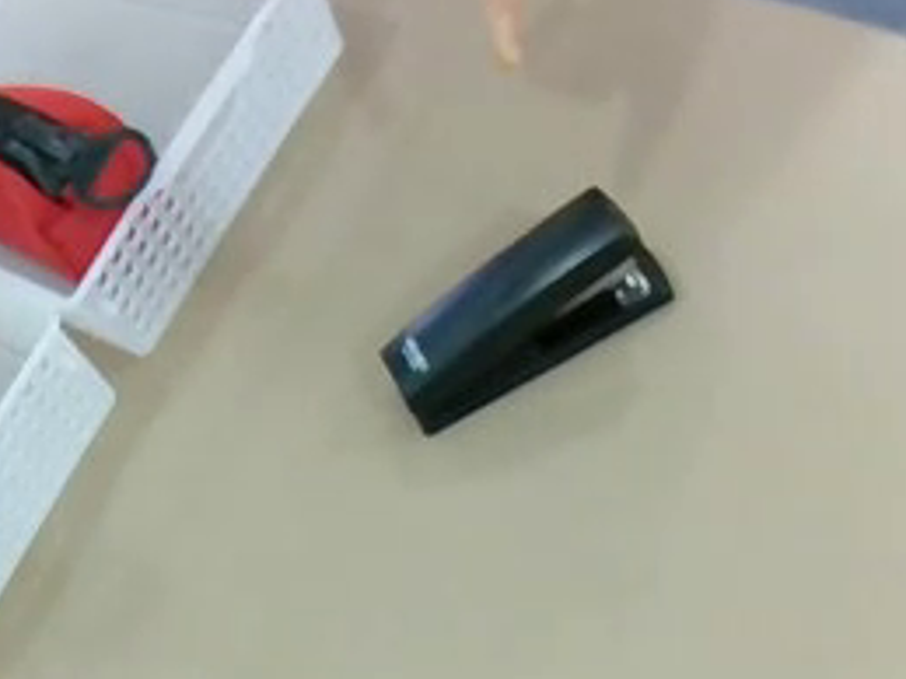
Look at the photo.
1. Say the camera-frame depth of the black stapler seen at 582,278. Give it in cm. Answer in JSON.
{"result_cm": 47}
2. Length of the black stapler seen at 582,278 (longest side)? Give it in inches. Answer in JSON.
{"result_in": 4}
